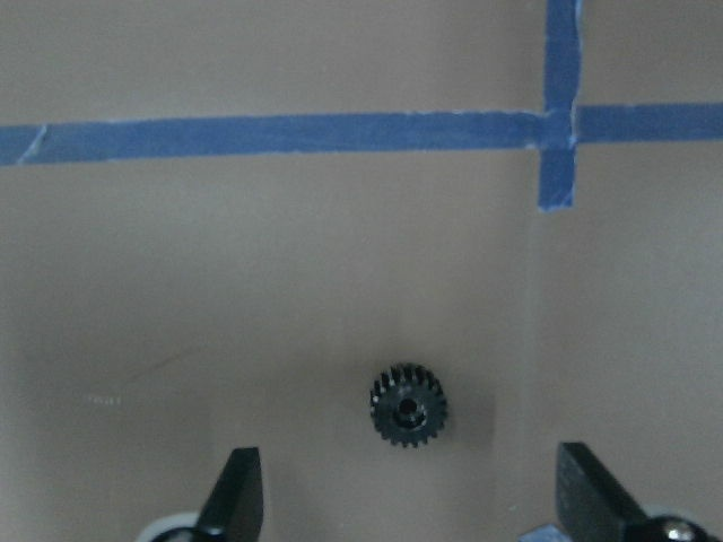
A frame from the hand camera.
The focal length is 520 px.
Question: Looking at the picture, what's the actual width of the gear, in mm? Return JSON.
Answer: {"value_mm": 22}

